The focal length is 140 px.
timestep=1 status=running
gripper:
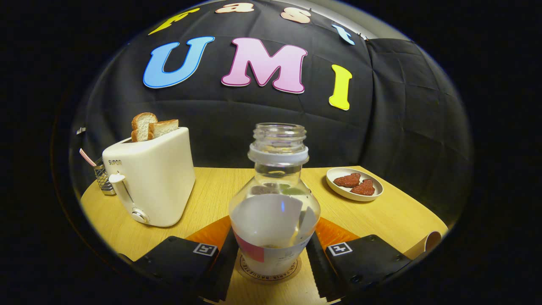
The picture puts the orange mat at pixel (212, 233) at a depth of 0.09m.
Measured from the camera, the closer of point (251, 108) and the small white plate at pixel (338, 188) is the small white plate at pixel (338, 188).
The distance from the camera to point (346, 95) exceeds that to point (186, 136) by 0.37m.
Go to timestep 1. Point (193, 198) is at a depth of 0.24m.
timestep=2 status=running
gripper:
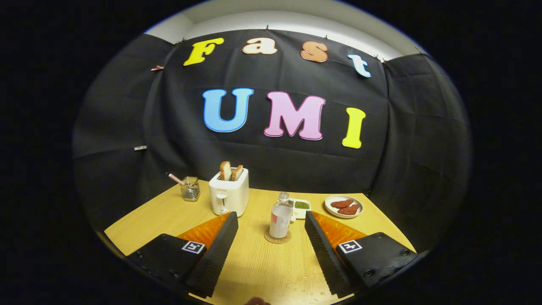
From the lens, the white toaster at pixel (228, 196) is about 0.43m away.
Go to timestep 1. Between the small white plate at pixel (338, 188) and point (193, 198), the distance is 0.34m.
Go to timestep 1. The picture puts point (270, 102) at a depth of 0.49m.
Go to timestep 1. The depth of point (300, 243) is 0.08m.
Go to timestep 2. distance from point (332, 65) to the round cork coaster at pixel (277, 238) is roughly 1.16m
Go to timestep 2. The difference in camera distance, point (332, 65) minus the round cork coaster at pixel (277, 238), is 0.33m.
